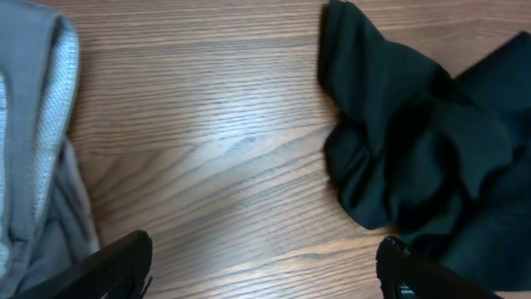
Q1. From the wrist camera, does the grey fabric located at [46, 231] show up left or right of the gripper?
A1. Left.

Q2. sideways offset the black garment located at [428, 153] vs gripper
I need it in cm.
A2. 13.1 centimeters right.

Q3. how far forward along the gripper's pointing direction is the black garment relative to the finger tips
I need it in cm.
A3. 12.3 centimeters.

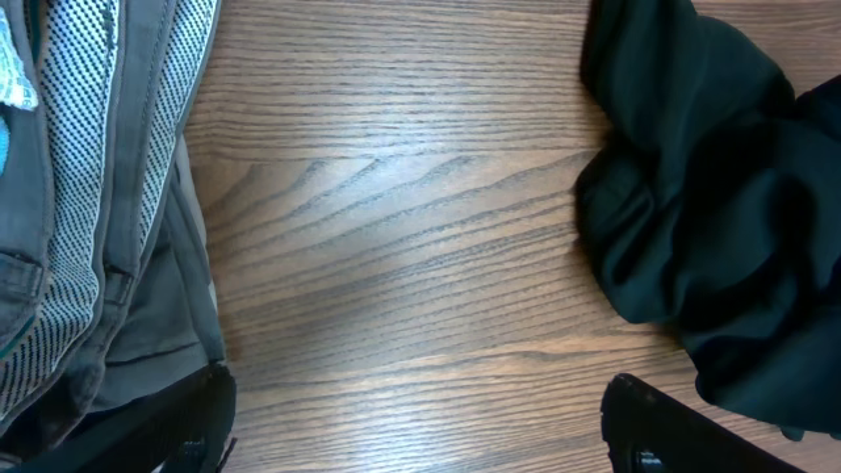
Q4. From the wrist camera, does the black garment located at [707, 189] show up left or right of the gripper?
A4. Right.

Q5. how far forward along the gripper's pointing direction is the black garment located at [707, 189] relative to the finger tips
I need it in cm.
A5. 14.8 centimeters.

